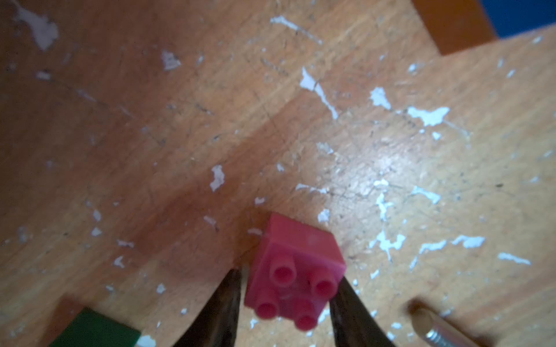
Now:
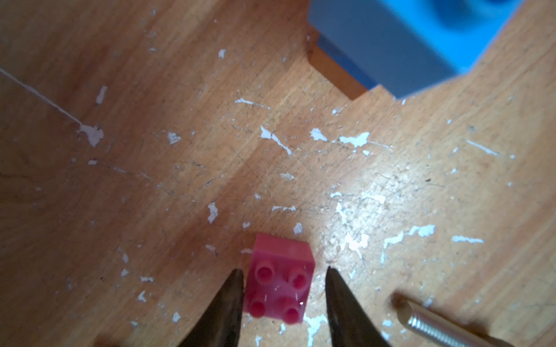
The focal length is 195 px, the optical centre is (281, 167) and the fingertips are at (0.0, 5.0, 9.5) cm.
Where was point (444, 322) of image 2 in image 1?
[457, 334]
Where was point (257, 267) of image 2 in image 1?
[274, 264]
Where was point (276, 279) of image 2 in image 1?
[296, 281]
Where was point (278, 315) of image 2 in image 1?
[291, 319]
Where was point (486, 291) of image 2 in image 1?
[510, 311]
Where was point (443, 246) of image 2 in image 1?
[484, 262]
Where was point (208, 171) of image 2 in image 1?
[216, 121]
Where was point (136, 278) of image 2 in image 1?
[112, 240]
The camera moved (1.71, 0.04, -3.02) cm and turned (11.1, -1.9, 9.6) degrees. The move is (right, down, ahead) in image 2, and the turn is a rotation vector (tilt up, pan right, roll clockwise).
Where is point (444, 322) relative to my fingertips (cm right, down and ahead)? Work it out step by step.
Same point in image 1: (457, 334)
Lens distortion: small
With the camera's turn undone = (457, 334) rotated by (-11.1, 1.9, -9.6) degrees = (544, 378)
Parallax in x = 544 − 444 = 100 px
Pixels from centre = 544 − 281 = 263 px
Depth = (focal length × move right − pixels from centre × move ahead) / parallax = (195 × 1.71 − 263 × (-3.02)) / 100 = (333.45 − (-794.26)) / 100 = 1127.71 / 100 = 11.3 cm
Right of the camera ≈ 9.5 cm
Down from the camera ≈ 8.5 cm
From the fingertips = (right, down, depth) − fingertips = (9.5, 8.5, 11.3) − (0.0, 5.0, 9.5) = (9.5, 3.5, 1.8) cm
Would closing now pinch that exact spot? no
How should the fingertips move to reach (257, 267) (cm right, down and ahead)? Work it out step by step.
Same point in image 1: (274, 264)
Lens distortion: small
With the camera's turn undone = (274, 264) rotated by (-11.1, 1.9, -9.6) degrees = (302, 316)
Parallax in y = 316 − 267 = 49 px
Pixels from centre = 316 − 167 = 149 px
Depth = (focal length × move down − pixels from centre × move ahead) / parallax = (195 × 0.04 − 149 × (-3.02)) / 49 = (7.8 − (-449.98)) / 49 = 457.78 / 49 = 9.3 cm
Right of the camera ≈ -1.2 cm
Down from the camera ≈ 4.5 cm
From the fingertips = (right, down, depth) − fingertips = (-1.2, 4.5, 9.3) − (0.0, 5.0, 9.5) = (-1.2, -0.5, -0.2) cm
Would closing now pinch that exact spot? yes
